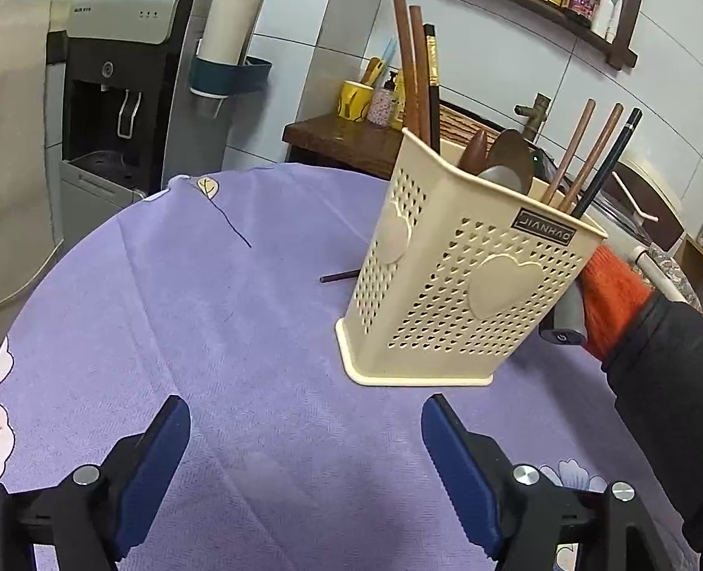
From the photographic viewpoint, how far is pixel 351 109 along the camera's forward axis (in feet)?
3.098

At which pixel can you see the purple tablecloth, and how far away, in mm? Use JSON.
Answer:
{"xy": [243, 332], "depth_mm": 246}

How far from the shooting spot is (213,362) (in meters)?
0.218

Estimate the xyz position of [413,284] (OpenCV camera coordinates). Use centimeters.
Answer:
(3.3, -0.1, 19.8)

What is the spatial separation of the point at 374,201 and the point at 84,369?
1.321ft

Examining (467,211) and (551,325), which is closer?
(467,211)

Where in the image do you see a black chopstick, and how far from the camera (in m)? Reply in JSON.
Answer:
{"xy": [607, 163], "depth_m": 0.214}

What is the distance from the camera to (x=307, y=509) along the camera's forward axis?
0.545 ft

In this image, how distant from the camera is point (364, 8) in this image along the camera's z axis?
81.9 cm

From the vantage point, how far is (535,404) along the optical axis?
0.288m

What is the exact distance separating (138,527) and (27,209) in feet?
3.084

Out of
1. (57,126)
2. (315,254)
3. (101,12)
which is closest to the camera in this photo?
(315,254)

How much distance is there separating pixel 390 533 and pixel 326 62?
91.0cm

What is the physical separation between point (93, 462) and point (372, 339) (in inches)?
6.97

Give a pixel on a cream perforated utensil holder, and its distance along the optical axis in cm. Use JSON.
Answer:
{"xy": [461, 278], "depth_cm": 20.0}

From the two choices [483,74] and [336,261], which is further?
[483,74]

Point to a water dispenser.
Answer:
(121, 89)

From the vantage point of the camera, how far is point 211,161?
82.5cm

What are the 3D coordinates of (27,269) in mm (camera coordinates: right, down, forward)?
(-818, -52, 687)

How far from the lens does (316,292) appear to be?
1.003 feet

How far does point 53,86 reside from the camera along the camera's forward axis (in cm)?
53.7
